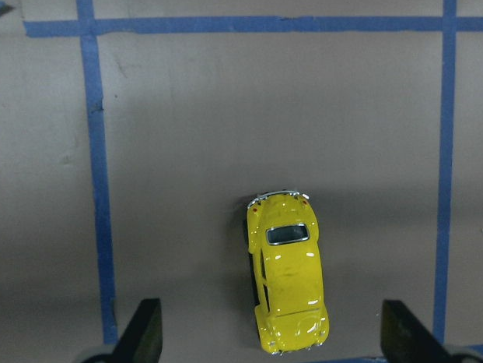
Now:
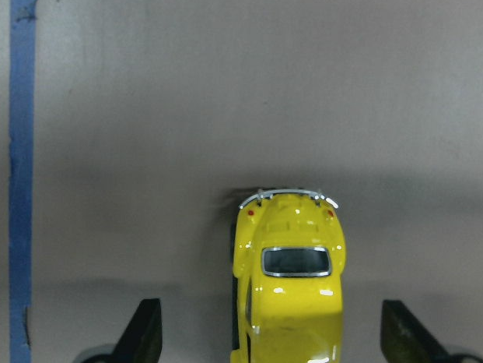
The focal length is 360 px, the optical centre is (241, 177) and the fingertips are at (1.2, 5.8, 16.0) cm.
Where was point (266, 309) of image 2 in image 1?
[273, 267]
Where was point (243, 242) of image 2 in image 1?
[252, 229]
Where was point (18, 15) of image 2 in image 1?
[92, 109]
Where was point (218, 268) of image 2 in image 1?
[237, 253]
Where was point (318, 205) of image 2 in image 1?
[296, 198]
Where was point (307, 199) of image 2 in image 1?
[289, 195]
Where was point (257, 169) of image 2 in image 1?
[254, 182]
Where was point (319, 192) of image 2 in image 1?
[295, 190]
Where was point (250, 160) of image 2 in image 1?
[249, 177]
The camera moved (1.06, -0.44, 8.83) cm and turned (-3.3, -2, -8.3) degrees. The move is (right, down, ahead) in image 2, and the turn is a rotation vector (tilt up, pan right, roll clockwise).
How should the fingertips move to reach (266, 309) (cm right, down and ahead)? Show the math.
In image 1: (273, 267)
Lens distortion: small
Corrected for the turn = (273, 267) rotated by (3.3, 2, 8.3) degrees = (273, 250)
Parallax in y = 250 - 309 = -59 px
Pixels from centre = 250 - 177 = 73 px
Depth = (focal length * move down - pixels from centre * move ahead) / parallax = (360 * (-0.44) - 73 * 8.83) / (-59) = (-158.4 - 644.59) / (-59) = -802.99 / (-59) = 13.6 cm
Right of the camera = (x - centre x) * depth / focal length = (266 - 241) * 13.6 / 360 = 0.9 cm
Down from the camera = (y - centre y) * depth / focal length = (309 - 177) * 13.6 / 360 = 5.0 cm
Offset = (right, down, depth) - fingertips = (0.9, 5.0, 13.6) - (1.2, 5.8, 16.0) = (-0.3, -0.8, -2.4) cm
Between the fingers? maybe
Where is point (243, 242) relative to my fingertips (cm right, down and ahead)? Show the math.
In image 1: (252, 229)
Lens distortion: small
Corrected for the turn = (252, 229) rotated by (3.3, 2, 8.3) degrees = (258, 210)
Parallax in y = 210 - 242 = -32 px
Pixels from centre = 210 - 177 = 33 px
Depth = (focal length * move down - pixels from centre * move ahead) / parallax = (360 * (-0.44) - 33 * 8.83) / (-32) = (-158.4 - 291.39) / (-32) = -449.79 / (-32) = 14.1 cm
Right of the camera = (x - centre x) * depth / focal length = (243 - 241) * 14.1 / 360 = 0.1 cm
Down from the camera = (y - centre y) * depth / focal length = (242 - 177) * 14.1 / 360 = 2.5 cm
Offset = (right, down, depth) - fingertips = (0.1, 2.5, 14.1) - (1.2, 5.8, 16.0) = (-1.1, -3.3, -1.9) cm
Between the fingers? no
